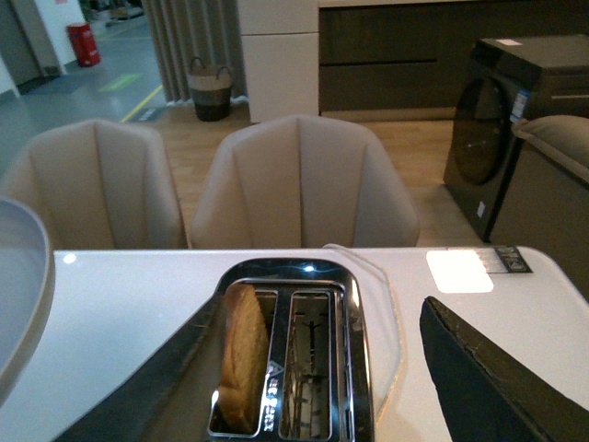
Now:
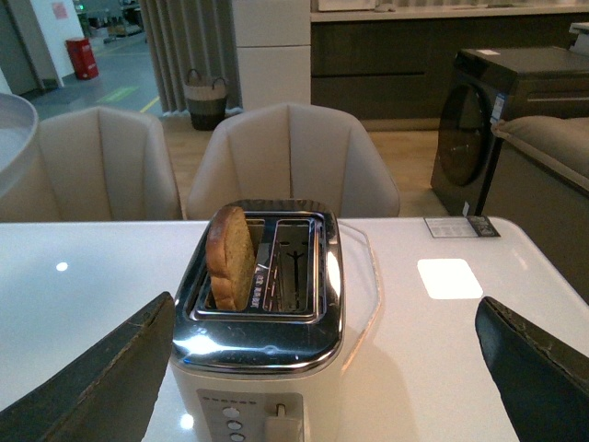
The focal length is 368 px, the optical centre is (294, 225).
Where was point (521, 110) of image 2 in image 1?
[544, 108]
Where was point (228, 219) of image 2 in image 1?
[236, 312]
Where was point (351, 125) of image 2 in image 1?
[366, 141]
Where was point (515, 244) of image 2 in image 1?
[550, 283]
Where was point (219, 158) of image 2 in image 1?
[224, 178]
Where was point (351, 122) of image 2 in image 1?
[366, 138]
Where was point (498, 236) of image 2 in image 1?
[530, 272]
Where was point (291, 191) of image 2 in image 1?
[301, 210]
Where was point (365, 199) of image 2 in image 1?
[382, 221]
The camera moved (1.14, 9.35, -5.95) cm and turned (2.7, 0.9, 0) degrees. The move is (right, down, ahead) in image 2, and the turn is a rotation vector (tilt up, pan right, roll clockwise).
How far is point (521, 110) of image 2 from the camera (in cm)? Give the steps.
In image 1: (544, 108)
Lens distortion: small
With the camera's turn undone = (544, 108) rotated by (-2.7, -0.9, 0) degrees = (532, 128)
Parallax in y = 128 - 110 = 18 px
Pixels from centre = 128 - 225 = -97 px
Depth = (focal length * move down - pixels from centre * move ahead) / parallax = (368 * 9.35 - (-97) * (-5.95)) / 18 = (3440.8 - 577.15) / 18 = 2863.65 / 18 = 159.1 cm
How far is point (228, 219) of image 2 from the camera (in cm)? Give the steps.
In image 1: (236, 312)
Lens distortion: small
With the camera's turn undone = (236, 312) rotated by (-2.7, -0.9, 0) degrees = (229, 331)
Parallax in y = 331 - 219 = 112 px
Pixels from centre = 331 - 225 = 106 px
Depth = (focal length * move down - pixels from centre * move ahead) / parallax = (368 * 9.35 - 106 * (-5.95)) / 112 = (3440.8 - (-630.7)) / 112 = 4071.5 / 112 = 36.4 cm
